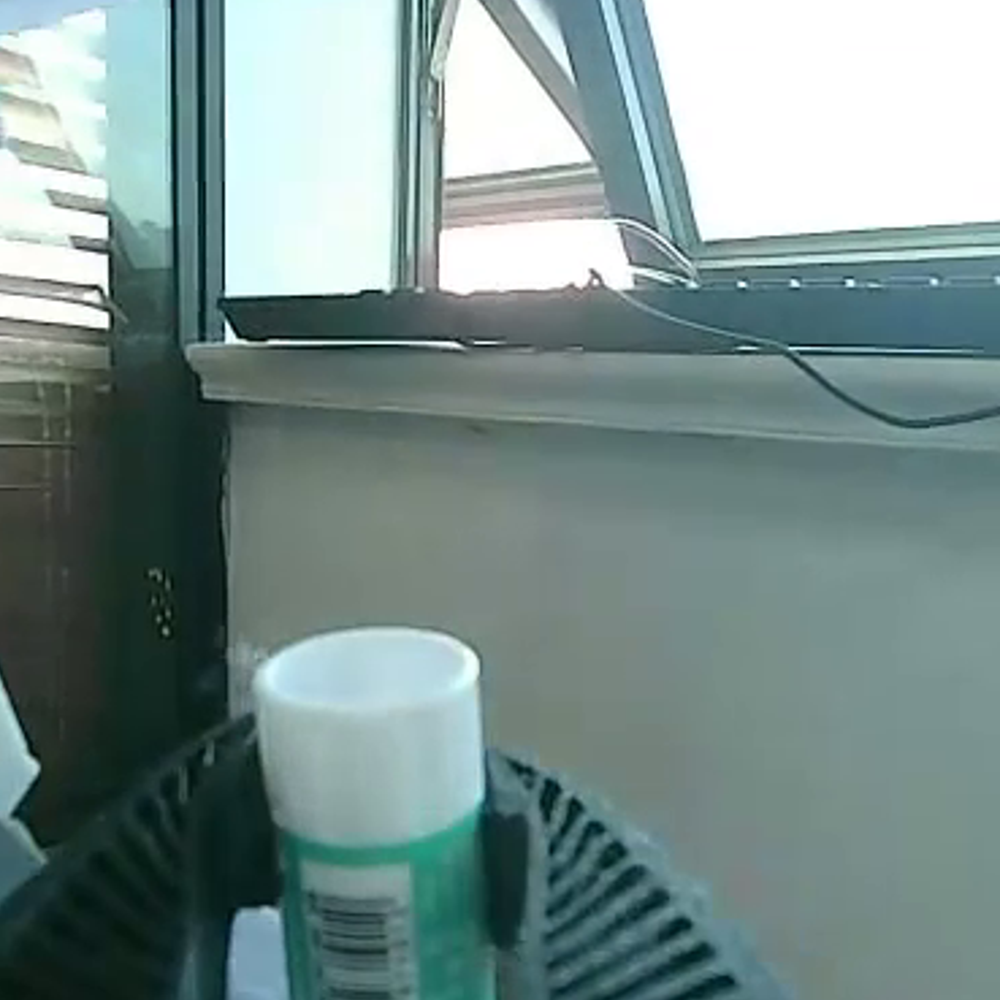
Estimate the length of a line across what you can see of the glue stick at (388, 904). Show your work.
Actual size ≈ 1.9 cm
Opposite edges: (283, 910), (483, 899)
Size in the image = √((483 - 283)² + (910 - 899)²) = 200 px
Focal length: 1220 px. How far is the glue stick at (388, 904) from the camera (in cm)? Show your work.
Depth = focal length · actual size / size in the image = 1220 · 1.9 / 200 = 11.6 cm
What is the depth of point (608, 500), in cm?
50.2
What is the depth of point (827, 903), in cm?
45.5
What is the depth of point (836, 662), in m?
0.441
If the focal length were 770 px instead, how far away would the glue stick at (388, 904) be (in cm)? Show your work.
Depth = focal length · actual size / size in the image = 770 · 1.9 / 200 = 7.3 cm
